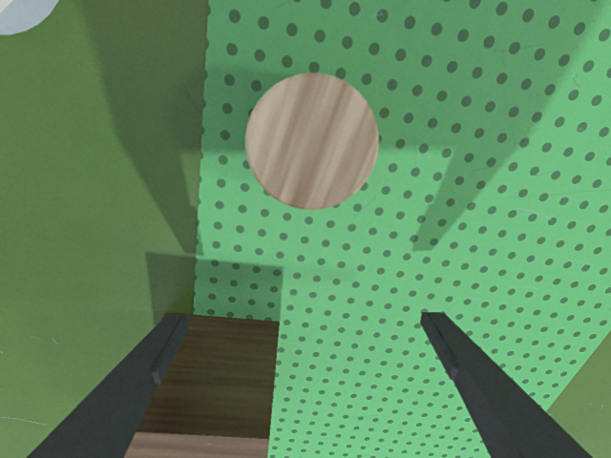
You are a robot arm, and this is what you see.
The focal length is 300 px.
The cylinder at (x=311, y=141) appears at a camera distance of 9.1 centimeters.
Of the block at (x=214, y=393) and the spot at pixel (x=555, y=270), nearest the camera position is the block at (x=214, y=393).
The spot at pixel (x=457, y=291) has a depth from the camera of 15.4 centimeters.
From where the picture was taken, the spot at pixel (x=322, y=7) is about 10.3 centimeters away.
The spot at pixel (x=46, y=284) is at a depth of 14.8 centimeters.
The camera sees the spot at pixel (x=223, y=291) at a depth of 15.1 centimeters.
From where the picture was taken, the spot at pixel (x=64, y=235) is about 13.7 centimeters away.
